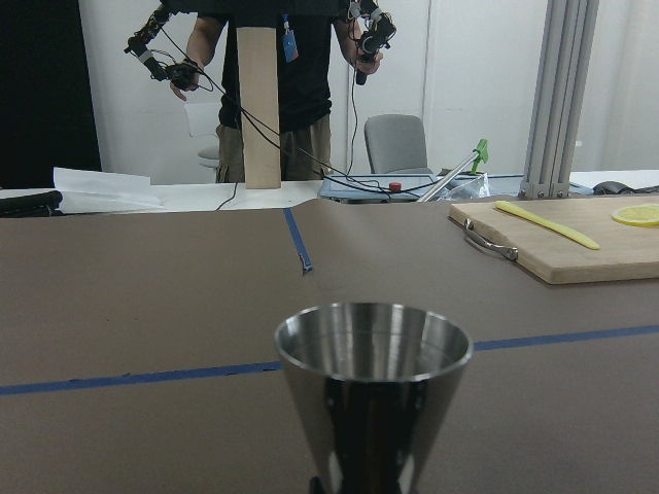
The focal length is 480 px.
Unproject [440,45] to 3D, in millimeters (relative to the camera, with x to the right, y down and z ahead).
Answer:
(568, -1054, 2471)

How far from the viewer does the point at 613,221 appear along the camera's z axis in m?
0.572

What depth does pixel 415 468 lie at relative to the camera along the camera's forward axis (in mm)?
171

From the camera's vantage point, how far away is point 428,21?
2.424m

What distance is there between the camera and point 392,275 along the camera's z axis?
18.14 inches

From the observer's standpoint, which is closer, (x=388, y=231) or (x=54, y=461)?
(x=54, y=461)

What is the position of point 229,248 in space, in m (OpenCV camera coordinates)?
(-0.112, -0.001, 0.533)

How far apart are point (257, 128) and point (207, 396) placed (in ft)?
3.398

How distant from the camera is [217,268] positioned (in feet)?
1.568

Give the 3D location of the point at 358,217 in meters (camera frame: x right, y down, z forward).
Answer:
(0.039, -0.044, 0.647)

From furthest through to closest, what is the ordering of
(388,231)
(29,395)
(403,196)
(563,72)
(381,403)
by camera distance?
(403,196) > (563,72) > (388,231) > (29,395) > (381,403)

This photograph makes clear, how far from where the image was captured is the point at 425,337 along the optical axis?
201 mm

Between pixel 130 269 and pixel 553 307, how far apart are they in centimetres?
39.2

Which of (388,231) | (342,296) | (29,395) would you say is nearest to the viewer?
(29,395)

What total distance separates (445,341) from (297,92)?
1431mm

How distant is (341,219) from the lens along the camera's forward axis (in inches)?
25.06

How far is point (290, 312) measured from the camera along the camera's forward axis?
39.0 cm

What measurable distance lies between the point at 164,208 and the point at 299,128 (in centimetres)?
61.4

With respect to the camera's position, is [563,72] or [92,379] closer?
[92,379]

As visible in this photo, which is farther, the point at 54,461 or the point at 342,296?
the point at 342,296

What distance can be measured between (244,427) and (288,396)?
35 mm

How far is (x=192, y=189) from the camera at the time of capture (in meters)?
1.276

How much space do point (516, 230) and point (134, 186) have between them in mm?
892
